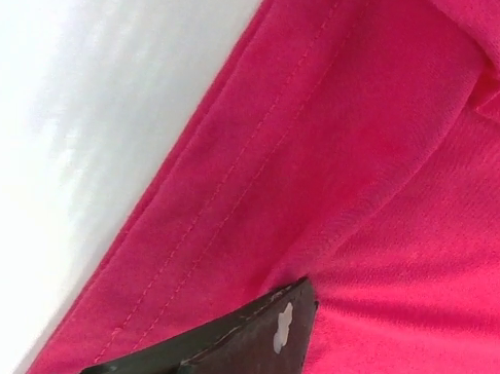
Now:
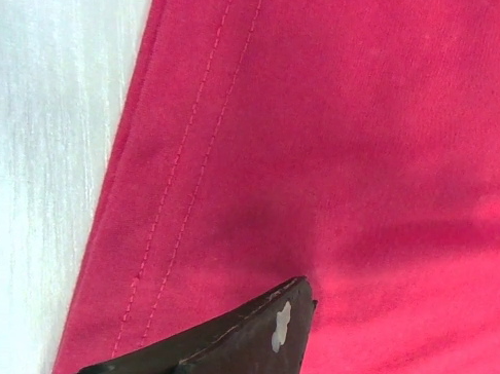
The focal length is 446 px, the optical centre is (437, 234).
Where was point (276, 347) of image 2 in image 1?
on the gripper
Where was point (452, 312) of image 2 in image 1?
out of view
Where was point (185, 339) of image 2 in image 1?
on the gripper
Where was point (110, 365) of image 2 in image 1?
on the gripper
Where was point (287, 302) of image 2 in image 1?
on the gripper
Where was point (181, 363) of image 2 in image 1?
on the gripper
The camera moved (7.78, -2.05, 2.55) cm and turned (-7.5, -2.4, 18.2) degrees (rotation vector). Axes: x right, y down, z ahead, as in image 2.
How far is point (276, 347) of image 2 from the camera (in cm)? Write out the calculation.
Match in image 1: it moves with the camera, so can't triangulate
Estimated depth ≈ 11.8 cm
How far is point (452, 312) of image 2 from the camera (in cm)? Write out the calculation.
Match in image 1: out of view, so can't triangulate
Estimated depth ≈ 19.2 cm
